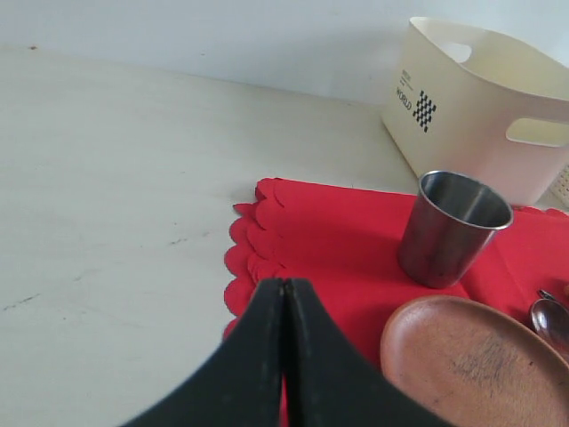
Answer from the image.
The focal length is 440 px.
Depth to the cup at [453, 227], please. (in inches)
12.9 in.
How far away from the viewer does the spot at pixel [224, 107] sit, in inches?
22.5 in.
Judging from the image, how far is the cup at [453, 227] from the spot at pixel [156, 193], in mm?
255 mm.
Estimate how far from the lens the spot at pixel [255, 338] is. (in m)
0.084 m.
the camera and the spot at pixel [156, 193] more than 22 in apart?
No.
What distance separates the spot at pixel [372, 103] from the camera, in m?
0.679 m.
